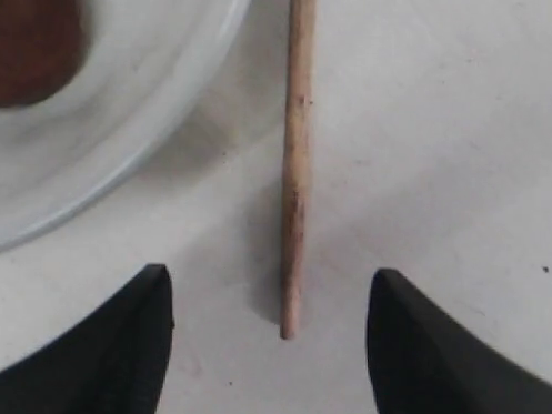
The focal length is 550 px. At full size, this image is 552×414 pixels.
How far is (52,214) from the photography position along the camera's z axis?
0.267ft

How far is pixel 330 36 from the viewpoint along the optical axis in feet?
0.417

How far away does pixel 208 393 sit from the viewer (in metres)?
0.149

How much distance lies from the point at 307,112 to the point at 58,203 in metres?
0.067

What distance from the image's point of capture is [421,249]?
14.0cm

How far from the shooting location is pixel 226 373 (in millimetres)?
148

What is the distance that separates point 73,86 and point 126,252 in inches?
1.71

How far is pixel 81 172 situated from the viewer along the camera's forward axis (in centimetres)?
8.3

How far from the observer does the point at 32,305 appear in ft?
0.466

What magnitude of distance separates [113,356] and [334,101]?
79mm

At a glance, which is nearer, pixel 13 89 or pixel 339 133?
pixel 13 89

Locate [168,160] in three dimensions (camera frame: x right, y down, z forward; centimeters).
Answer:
(-2.7, -1.1, 13.3)

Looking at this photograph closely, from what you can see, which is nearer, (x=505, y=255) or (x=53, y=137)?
(x=53, y=137)

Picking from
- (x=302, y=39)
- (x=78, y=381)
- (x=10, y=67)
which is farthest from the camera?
(x=302, y=39)

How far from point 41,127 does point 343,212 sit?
0.240ft

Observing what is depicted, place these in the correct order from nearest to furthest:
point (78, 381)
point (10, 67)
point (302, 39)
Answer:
1. point (78, 381)
2. point (10, 67)
3. point (302, 39)

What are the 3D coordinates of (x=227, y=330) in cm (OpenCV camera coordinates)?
(-1.3, 3.2, 14.5)

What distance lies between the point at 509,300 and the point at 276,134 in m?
0.073

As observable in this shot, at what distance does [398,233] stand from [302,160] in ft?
0.100

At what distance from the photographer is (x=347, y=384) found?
0.489 feet

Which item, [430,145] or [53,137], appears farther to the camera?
[430,145]

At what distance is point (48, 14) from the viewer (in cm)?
10.3

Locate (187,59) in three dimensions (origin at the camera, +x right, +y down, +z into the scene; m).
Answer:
(-0.013, -0.021, 0.078)
